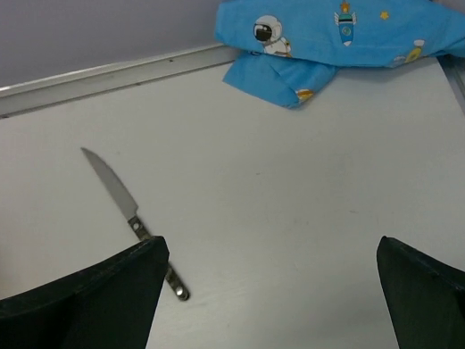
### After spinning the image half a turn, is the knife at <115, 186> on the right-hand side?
yes

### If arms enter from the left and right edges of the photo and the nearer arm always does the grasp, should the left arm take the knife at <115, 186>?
yes

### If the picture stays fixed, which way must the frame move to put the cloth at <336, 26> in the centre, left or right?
right

